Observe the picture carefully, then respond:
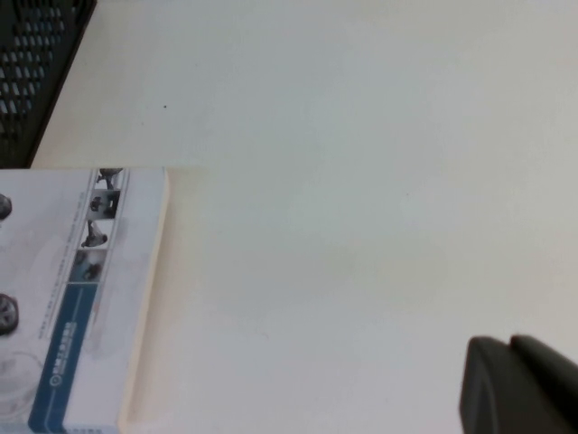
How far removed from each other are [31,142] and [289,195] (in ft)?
0.763

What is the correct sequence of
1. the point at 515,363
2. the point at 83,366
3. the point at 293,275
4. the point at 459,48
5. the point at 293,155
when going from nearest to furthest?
the point at 515,363 → the point at 83,366 → the point at 293,275 → the point at 293,155 → the point at 459,48

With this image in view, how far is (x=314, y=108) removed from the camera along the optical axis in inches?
18.91

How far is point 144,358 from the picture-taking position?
360 mm

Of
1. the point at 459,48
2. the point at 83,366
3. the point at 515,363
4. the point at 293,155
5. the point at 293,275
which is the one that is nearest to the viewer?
the point at 515,363

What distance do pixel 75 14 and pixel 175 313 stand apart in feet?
1.138

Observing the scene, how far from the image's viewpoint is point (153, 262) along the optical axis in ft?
1.234

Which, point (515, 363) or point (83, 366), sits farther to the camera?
point (83, 366)

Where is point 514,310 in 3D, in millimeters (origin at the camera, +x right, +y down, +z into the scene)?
(156, 58, 366)

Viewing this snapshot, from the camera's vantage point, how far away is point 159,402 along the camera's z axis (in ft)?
1.125

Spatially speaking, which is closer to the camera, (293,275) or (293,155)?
(293,275)

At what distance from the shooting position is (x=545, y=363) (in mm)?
100

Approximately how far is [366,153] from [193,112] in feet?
0.522

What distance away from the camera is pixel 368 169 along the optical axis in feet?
1.437

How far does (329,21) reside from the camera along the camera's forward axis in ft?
1.796

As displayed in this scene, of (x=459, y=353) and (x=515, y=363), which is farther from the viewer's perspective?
(x=459, y=353)

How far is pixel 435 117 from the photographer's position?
1.529ft

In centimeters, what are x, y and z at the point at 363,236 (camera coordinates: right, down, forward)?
(6.1, 1.0, 40.3)

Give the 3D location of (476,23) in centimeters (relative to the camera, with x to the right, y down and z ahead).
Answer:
(19.0, -19.5, 53.4)

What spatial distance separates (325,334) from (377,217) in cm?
10.2

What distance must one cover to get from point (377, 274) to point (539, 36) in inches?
12.06

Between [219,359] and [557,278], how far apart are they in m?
0.238

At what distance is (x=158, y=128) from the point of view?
18.85 inches
